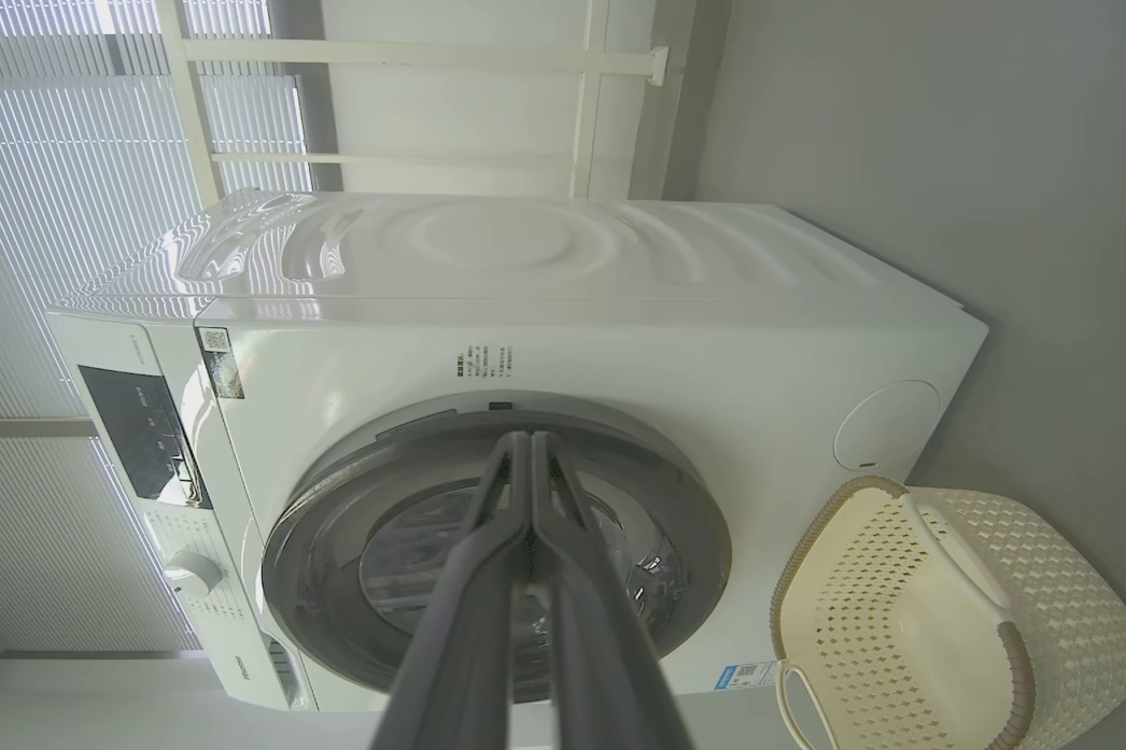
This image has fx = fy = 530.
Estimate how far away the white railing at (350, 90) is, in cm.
100.9
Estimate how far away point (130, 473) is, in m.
0.511
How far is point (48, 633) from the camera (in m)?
1.795
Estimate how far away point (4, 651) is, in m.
1.860
